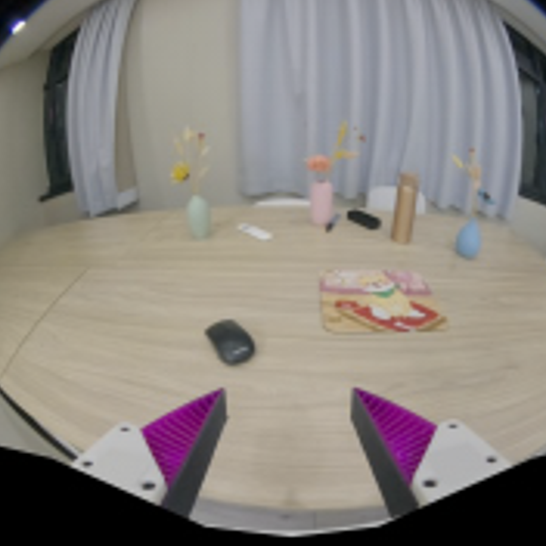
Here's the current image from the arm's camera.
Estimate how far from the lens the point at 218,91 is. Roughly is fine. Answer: 116 centimeters
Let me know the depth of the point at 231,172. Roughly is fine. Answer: 140 centimeters
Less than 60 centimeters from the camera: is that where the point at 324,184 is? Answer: no
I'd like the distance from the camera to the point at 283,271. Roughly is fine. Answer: 64 centimeters
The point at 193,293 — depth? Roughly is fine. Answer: 58 centimeters
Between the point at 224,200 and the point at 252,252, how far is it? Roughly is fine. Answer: 88 centimeters
